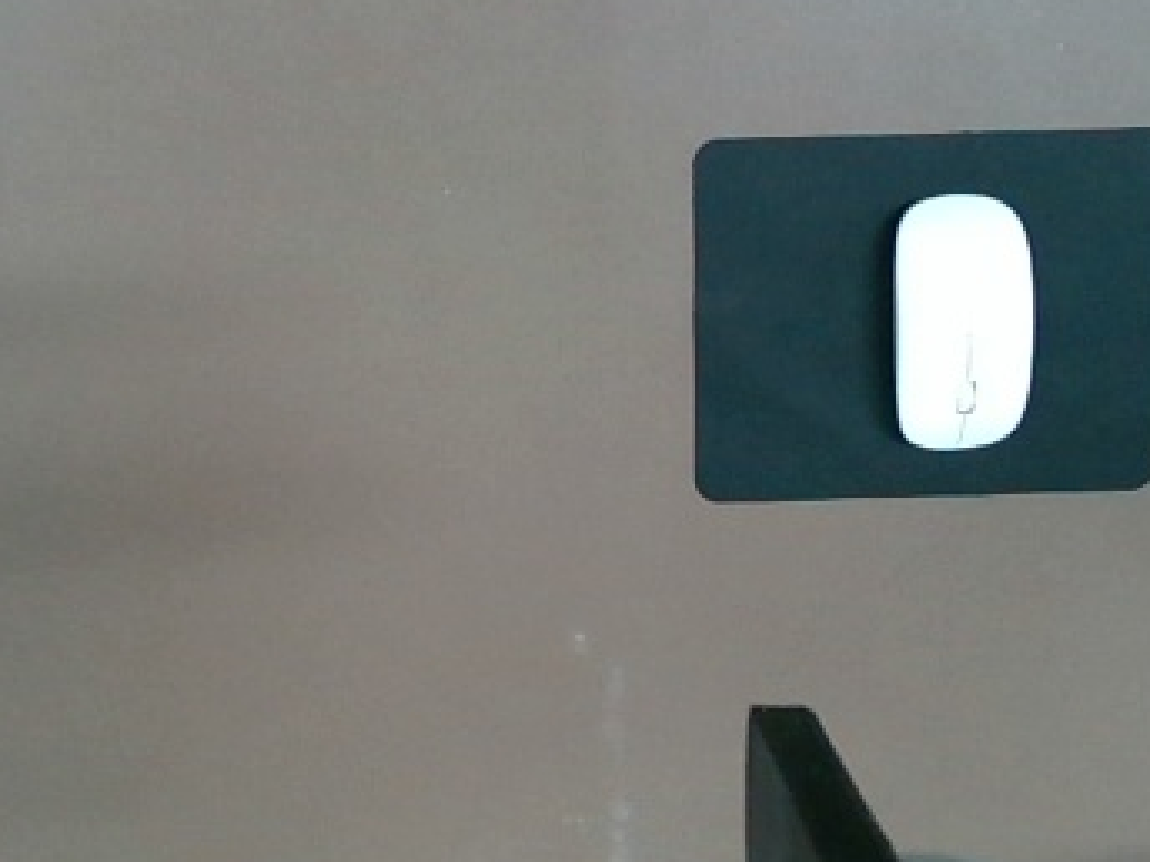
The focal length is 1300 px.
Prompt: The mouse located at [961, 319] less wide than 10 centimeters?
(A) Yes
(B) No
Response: (A) Yes

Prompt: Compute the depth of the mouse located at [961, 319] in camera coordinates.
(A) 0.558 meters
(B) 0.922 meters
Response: (A) 0.558 meters

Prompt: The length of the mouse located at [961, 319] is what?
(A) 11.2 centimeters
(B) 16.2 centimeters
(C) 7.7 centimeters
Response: (A) 11.2 centimeters

